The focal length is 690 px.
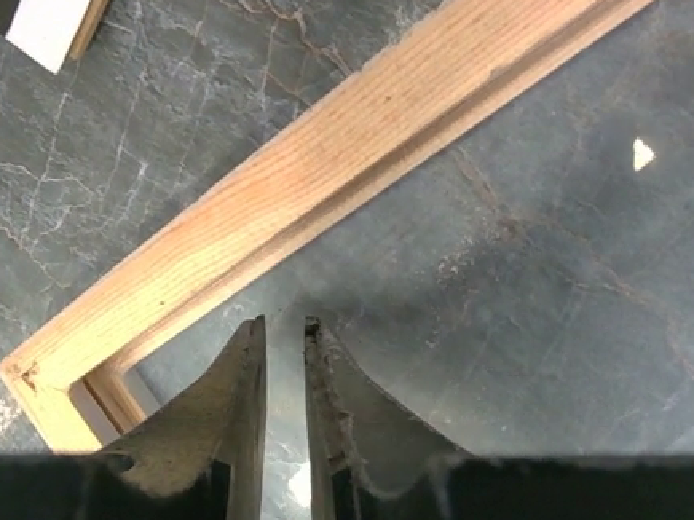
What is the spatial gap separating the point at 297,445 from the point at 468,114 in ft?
0.294

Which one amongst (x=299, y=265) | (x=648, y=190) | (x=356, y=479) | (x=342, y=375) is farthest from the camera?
(x=299, y=265)

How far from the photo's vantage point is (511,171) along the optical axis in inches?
5.48

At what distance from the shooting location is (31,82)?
16.5 centimetres

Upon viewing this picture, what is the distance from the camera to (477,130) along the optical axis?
139 mm

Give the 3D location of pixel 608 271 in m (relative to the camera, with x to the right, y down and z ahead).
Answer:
(0.051, 0.002, 0.139)

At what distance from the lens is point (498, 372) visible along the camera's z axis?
0.495 feet

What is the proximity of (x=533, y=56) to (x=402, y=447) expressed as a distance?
0.073 meters

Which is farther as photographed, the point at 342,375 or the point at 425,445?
the point at 342,375

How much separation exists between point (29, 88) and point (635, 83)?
0.136m

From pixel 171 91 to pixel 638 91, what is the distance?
9.7cm

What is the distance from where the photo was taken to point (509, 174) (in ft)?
0.457

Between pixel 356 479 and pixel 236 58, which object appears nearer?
pixel 356 479

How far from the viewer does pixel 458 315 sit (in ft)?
0.491

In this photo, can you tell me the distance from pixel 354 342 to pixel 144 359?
57 millimetres

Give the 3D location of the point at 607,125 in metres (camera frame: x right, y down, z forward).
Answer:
(0.048, -0.025, 0.132)

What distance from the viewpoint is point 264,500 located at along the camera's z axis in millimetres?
177

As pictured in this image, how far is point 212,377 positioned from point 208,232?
0.134ft

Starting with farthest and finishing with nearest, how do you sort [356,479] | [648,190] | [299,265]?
[299,265]
[648,190]
[356,479]

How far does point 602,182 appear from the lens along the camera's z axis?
0.444 feet

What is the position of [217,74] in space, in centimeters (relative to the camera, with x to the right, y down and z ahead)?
(-2.9, -4.1, 15.1)

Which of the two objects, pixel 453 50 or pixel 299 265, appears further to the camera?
pixel 299 265

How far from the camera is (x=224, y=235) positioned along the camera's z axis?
0.137 m
